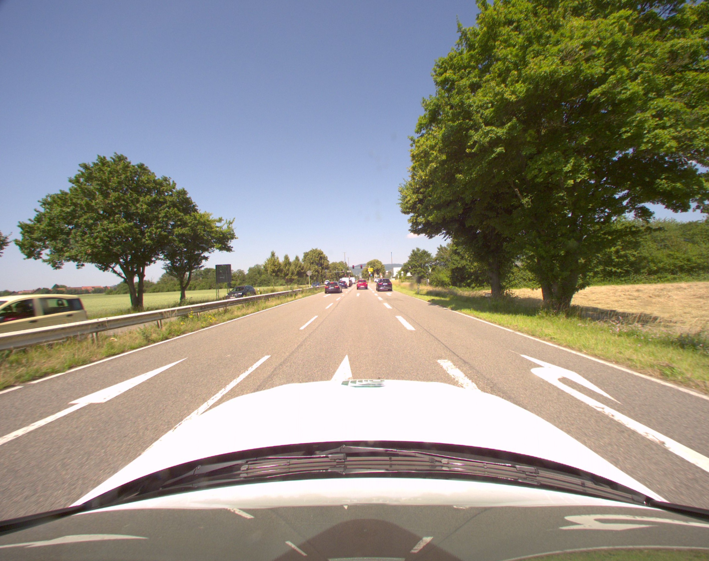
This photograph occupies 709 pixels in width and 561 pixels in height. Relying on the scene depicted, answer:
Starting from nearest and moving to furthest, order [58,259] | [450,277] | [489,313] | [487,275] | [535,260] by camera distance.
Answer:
[489,313] → [535,260] → [487,275] → [58,259] → [450,277]

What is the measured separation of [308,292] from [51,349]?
23134mm

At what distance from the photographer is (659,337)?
596 centimetres

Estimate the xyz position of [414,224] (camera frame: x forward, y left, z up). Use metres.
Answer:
(19.05, -3.96, 3.84)

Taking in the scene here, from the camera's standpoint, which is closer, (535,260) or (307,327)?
(307,327)

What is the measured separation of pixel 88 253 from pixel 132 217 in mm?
5511

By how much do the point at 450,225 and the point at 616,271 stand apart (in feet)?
134

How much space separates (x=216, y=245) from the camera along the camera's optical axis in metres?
27.7

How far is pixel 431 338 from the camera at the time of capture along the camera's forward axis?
6.75m

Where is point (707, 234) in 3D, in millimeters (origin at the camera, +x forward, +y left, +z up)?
(40583, -53194, 6759)

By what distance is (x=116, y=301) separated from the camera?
9.28m

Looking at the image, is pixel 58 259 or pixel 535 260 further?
pixel 58 259

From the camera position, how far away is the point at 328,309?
13.8 m

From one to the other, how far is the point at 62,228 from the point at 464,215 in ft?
94.3

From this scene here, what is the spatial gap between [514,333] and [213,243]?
2863cm

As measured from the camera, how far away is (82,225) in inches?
833

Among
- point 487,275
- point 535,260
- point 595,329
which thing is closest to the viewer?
point 595,329

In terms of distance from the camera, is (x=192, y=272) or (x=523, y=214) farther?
(x=192, y=272)

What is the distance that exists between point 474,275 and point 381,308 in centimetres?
3404

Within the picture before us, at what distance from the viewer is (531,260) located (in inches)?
420

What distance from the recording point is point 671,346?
5634mm

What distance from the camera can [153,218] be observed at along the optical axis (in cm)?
2239

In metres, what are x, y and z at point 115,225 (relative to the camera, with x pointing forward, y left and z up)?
(20.07, 18.44, 4.02)
